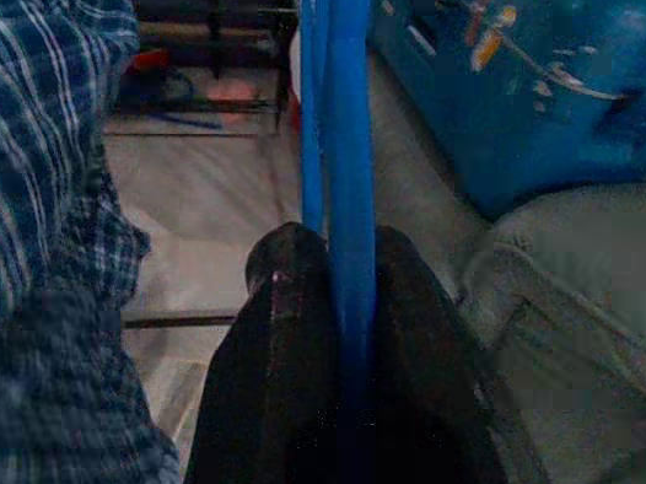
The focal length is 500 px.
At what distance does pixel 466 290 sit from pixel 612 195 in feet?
0.443

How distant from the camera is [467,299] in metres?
0.445

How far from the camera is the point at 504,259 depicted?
0.398 m

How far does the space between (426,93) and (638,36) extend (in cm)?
22.4

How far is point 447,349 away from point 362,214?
0.81 inches

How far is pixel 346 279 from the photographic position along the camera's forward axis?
0.223 feet

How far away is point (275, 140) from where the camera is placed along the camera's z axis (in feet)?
3.870

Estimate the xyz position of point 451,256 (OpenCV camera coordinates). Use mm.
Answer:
(118, 13, 467)

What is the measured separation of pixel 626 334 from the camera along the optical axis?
1.015 feet

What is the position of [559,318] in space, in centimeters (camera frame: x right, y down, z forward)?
(16.3, 5.3, 35.3)

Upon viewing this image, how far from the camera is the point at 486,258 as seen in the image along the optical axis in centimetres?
41.7

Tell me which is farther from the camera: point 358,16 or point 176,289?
point 176,289

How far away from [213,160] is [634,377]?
3.105ft

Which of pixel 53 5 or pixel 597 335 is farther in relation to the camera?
pixel 597 335

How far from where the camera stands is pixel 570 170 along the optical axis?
0.413 metres

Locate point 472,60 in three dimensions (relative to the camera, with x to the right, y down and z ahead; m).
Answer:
(0.136, -0.165, 0.456)

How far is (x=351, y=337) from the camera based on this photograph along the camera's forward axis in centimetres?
6.7

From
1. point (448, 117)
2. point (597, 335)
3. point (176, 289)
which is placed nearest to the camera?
point (597, 335)

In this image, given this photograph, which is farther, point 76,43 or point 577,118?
point 577,118

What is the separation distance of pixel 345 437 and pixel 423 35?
0.548 meters

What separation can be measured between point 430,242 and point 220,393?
17.61 inches

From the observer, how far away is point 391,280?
0.070 m

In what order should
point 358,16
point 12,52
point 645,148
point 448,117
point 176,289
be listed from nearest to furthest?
point 358,16 < point 12,52 < point 645,148 < point 448,117 < point 176,289
